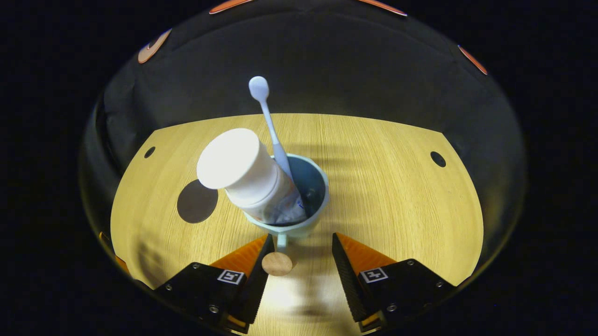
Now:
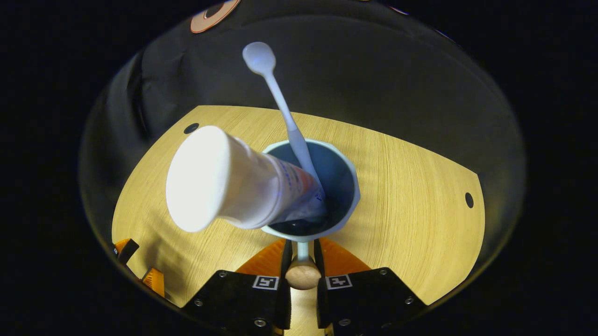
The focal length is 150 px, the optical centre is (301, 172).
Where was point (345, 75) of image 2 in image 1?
[258, 69]
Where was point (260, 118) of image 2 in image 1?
[202, 130]
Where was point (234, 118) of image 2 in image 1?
[182, 134]
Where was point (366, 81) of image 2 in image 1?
[277, 68]
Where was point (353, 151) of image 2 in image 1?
[284, 136]
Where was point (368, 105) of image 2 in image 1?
[289, 90]
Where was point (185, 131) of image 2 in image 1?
[145, 156]
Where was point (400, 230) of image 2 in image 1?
[352, 203]
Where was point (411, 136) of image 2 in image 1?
[346, 109]
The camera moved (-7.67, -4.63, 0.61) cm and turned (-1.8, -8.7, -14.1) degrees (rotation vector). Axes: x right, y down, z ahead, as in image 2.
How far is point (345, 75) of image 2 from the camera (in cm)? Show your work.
Match in image 1: (258, 69)
Lens distortion: too large to triangulate
Depth by eye ≈ 21.6 cm
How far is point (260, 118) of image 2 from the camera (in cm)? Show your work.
Match in image 1: (202, 130)
Lens distortion: too large to triangulate
Depth by eye ≈ 35.9 cm
